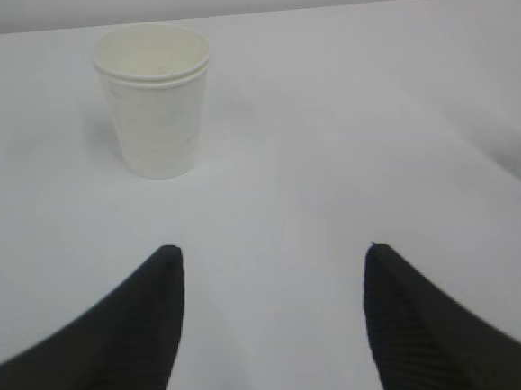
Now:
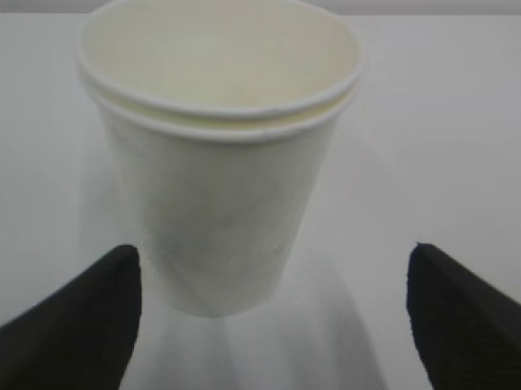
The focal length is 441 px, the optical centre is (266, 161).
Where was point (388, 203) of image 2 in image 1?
[254, 124]
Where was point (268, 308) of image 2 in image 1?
[191, 174]
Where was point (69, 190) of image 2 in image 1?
[75, 135]
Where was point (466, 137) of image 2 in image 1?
[304, 86]
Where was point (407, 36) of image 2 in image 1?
[277, 23]
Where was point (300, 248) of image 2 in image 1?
[206, 149]
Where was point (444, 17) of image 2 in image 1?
[305, 6]
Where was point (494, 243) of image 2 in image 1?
[308, 137]
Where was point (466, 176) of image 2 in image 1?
[300, 107]
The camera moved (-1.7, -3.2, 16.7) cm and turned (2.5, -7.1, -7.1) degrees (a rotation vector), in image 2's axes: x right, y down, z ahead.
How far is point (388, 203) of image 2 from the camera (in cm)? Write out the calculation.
Same point in image 1: (254, 124)
Lens distortion: small
Without the rotation = (254, 124) rotated by (-2.5, 7.1, 7.1) degrees = (312, 145)
Disparity in x = 312 - 388 = -76 px
Pixels from centre = 312 - 266 = 46 px
Depth = (focal length * move right - pixels from centre * move ahead) / disparity = (441 * (-1.7) - 46 * 16.7) / (-76) = (-749.7 - 768.2) / (-76) = -1517.9 / (-76) = 20.0 cm
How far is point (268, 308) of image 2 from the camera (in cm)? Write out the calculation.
Same point in image 1: (191, 174)
Lens distortion: small
Without the rotation = (191, 174) rotated by (-2.5, 7.1, 7.1) degrees = (244, 187)
Disparity in y = 187 - 308 = -121 px
Pixels from centre = 187 - 161 = 26 px
Depth = (focal length * move down - pixels from centre * move ahead) / disparity = (441 * (-3.2) - 26 * 16.7) / (-121) = (-1411.2 - 434.2) / (-121) = -1845.4 / (-121) = 15.3 cm
